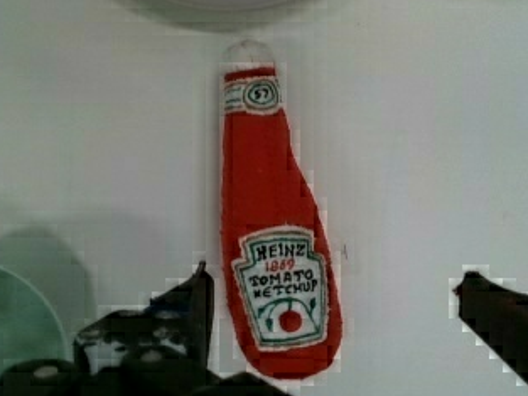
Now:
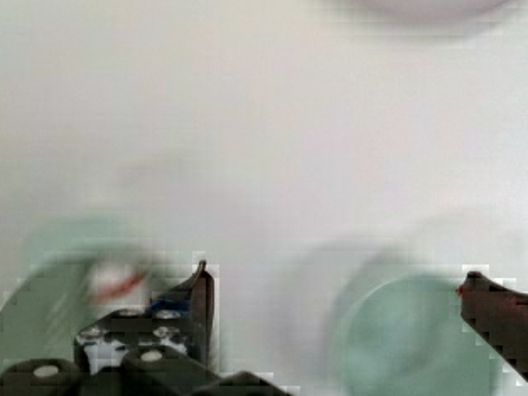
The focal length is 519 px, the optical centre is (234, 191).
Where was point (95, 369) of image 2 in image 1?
on the gripper
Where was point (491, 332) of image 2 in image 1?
on the gripper
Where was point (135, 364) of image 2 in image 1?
on the gripper
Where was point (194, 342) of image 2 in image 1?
on the gripper
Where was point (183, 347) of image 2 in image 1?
on the gripper
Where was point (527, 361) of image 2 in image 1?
on the gripper
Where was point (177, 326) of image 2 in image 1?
on the gripper
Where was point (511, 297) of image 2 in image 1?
on the gripper
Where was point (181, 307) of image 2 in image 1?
on the gripper
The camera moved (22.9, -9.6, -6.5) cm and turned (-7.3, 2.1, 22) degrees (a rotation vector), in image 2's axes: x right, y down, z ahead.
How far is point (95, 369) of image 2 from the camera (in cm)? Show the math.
In image 1: it moves with the camera, so can't triangulate
Depth: about 10.7 cm
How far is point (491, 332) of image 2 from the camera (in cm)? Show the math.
In image 1: it moves with the camera, so can't triangulate
Depth: about 15.3 cm
